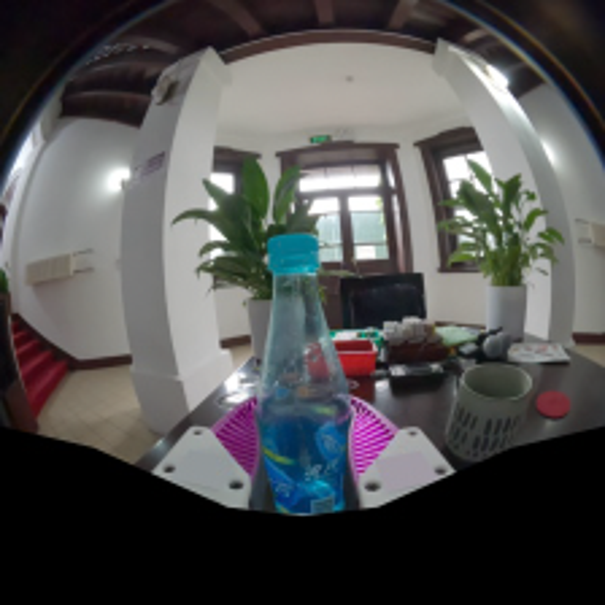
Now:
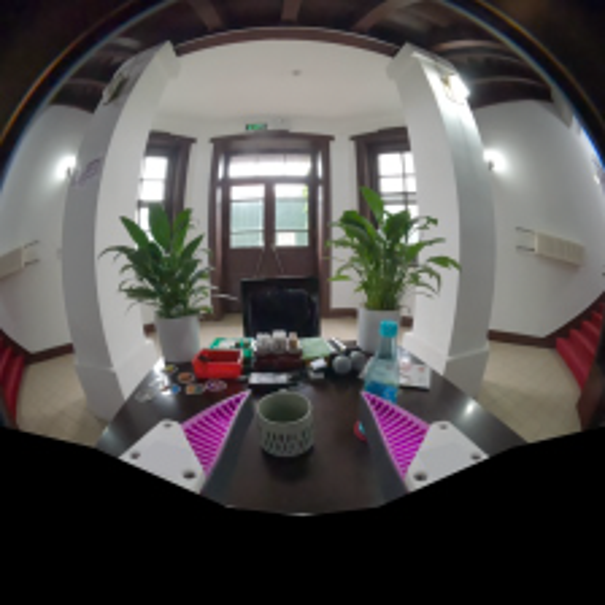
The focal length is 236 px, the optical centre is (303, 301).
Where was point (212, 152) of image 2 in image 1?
[279, 167]
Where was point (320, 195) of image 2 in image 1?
[395, 205]
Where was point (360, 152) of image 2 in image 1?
[427, 158]
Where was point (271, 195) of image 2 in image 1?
[345, 208]
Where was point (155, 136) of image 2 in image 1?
[218, 152]
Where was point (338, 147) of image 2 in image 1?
[405, 154]
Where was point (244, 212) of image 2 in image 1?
[320, 226]
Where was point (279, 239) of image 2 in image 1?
[358, 252]
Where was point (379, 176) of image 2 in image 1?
[448, 182]
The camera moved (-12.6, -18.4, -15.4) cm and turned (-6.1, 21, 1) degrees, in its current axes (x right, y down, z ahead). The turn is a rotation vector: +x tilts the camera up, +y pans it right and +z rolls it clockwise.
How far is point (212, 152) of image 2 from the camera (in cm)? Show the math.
Same point in image 1: (279, 167)
Lens distortion: too large to triangulate
Estimated depth ≈ 306.2 cm
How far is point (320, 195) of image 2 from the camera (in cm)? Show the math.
Same point in image 1: (395, 205)
Lens distortion: too large to triangulate
Estimated depth ≈ 376.7 cm
